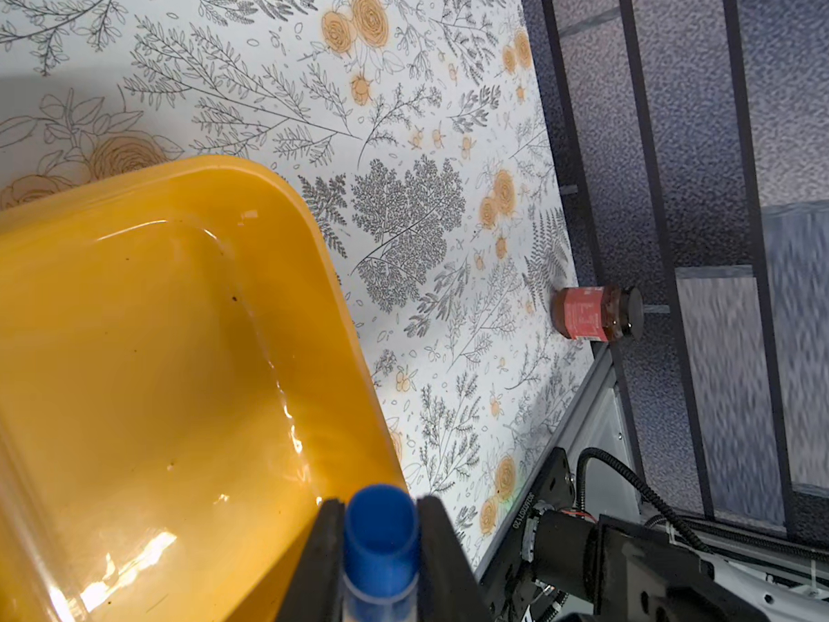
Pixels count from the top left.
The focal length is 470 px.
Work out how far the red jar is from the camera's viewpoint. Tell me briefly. 50.4 centimeters, roughly.
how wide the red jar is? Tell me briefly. 5.6 centimeters or so.
